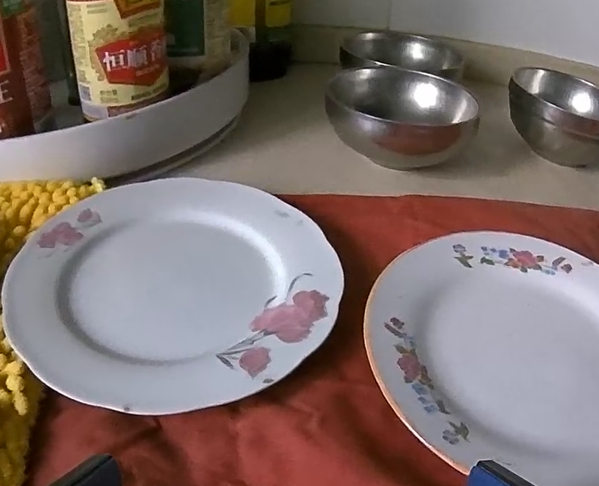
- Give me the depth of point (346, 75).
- Looks like 41 centimeters.
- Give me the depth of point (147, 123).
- Looks like 35 centimeters.
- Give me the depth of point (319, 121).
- Looks like 46 centimeters.
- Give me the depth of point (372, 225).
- Looks like 33 centimeters.
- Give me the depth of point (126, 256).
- Looks like 29 centimeters.
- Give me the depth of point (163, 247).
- Looks like 30 centimeters.
